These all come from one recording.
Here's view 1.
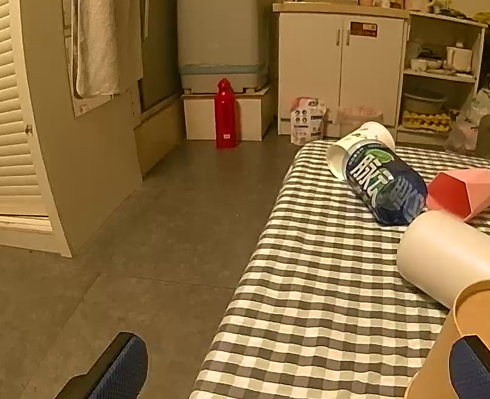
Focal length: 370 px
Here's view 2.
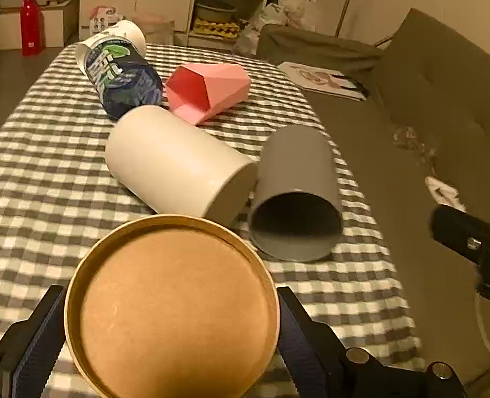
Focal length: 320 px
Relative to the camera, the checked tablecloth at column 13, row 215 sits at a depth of 0.2 meters.
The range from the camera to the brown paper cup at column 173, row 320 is 0.1 meters.
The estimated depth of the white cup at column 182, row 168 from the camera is 0.2 meters.
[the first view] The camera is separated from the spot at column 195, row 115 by 2.2 meters.
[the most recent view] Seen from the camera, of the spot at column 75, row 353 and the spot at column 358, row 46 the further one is the spot at column 358, row 46.
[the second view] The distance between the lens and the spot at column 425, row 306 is 0.6 meters.
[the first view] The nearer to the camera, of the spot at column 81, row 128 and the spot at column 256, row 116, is the spot at column 81, row 128.
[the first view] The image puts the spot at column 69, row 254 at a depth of 1.2 meters.
